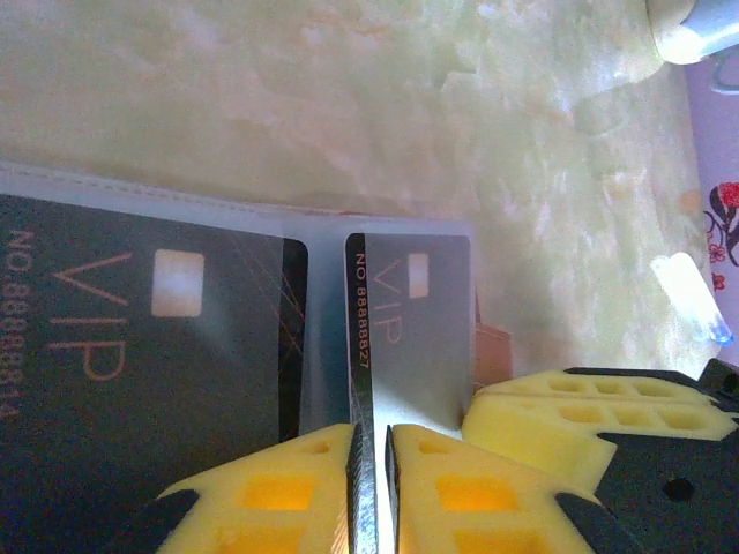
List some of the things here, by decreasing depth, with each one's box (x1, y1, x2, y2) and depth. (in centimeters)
- black VIP card: [345, 233, 473, 552], 11.6 cm
- black VIP card: [0, 195, 307, 554], 7.2 cm

